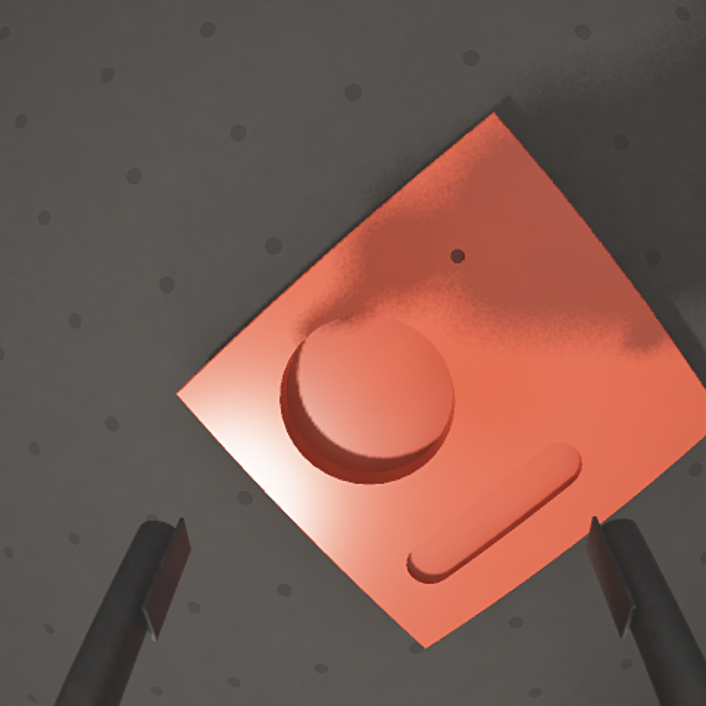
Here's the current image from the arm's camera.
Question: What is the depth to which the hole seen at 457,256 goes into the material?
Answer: About 0.003 m.

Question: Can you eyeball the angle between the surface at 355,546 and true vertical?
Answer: About 90 deg.

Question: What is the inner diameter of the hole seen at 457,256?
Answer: About 0.004 m.

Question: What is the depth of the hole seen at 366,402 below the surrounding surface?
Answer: About 0.011 m.

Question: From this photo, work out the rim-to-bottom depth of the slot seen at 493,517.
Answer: About 0.004 m.

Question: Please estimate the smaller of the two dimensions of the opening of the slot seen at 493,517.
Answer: About 0.016 m.

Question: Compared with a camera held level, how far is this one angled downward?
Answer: About 78 deg.

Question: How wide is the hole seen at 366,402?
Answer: About 0.054 m.

